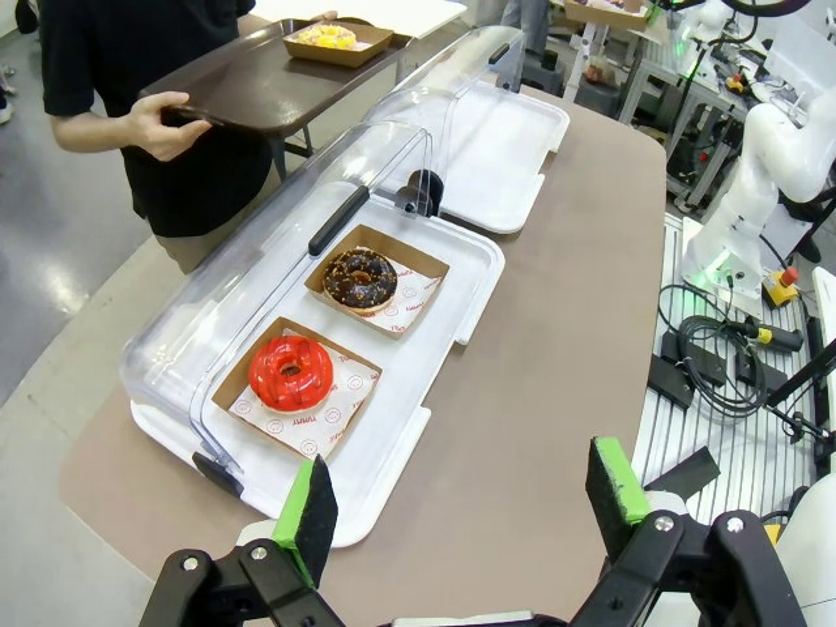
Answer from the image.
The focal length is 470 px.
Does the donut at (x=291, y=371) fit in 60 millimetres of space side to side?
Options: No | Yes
No
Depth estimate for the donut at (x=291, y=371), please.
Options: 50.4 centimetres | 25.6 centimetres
50.4 centimetres
